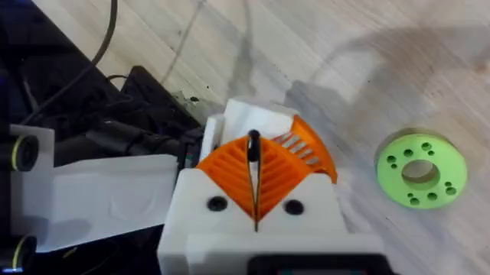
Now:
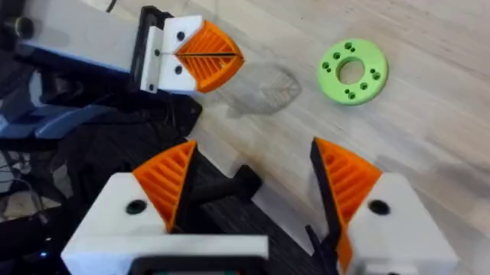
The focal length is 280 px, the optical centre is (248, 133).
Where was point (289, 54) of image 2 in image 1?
[343, 122]
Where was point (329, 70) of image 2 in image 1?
[394, 166]
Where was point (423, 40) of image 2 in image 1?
out of view
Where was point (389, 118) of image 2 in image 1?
[446, 226]
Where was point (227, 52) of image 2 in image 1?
hidden
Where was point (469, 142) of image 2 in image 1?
out of view
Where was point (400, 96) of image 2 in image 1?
[467, 209]
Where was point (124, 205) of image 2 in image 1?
on the gripper
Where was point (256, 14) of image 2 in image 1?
[306, 55]
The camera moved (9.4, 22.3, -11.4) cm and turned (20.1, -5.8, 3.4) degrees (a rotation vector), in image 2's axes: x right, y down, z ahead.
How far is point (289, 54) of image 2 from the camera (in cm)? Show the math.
Match in image 1: (343, 122)
Lens distortion: small
Corrected for the turn = (343, 122) rotated by (-20.1, 5.8, -3.4) degrees = (384, 218)
Parallax in y = 218 - 54 = 164 px
Pixels from centre = 218 - 133 = 85 px
Depth = (focal length × move down - pixels from centre × move ahead) / parallax = (280 × 22.3 - 85 × (-11.4)) / 164 = (6244 - (-969)) / 164 = 7213 / 164 = 44.0 cm
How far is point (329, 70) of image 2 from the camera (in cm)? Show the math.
Match in image 1: (394, 166)
Lens distortion: small
Corrected for the turn = (394, 166) rotated by (-20.1, 5.8, -3.4) degrees = (457, 269)
Parallax in y = 269 - 70 = 199 px
Pixels from centre = 269 - 133 = 136 px
Depth = (focal length × move down - pixels from centre × move ahead) / parallax = (280 × 22.3 - 136 × (-11.4)) / 199 = (6244 - (-1550.4)) / 199 = 7794.4 / 199 = 39.2 cm
